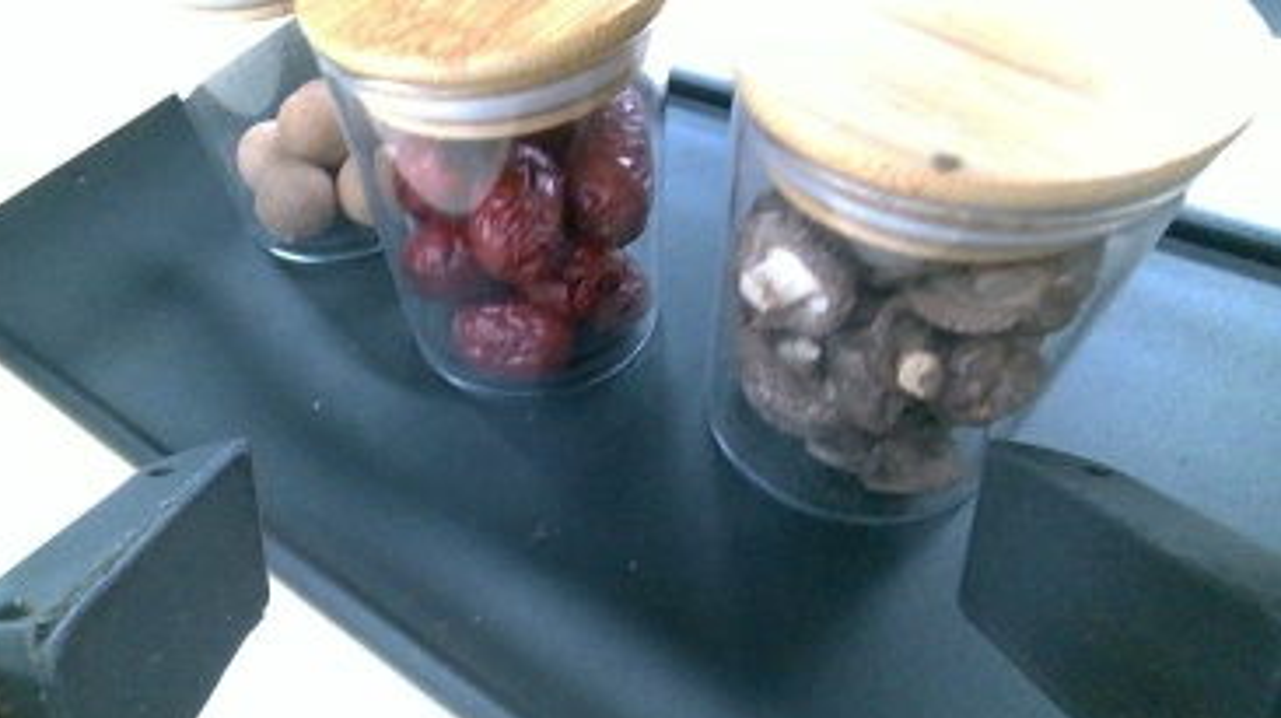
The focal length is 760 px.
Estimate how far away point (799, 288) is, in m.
0.119
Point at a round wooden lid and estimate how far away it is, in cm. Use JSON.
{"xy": [456, 43], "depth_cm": 11.5}
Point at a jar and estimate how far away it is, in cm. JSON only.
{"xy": [981, 138], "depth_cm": 9.2}
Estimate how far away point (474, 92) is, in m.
0.118
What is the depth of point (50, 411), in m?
0.209
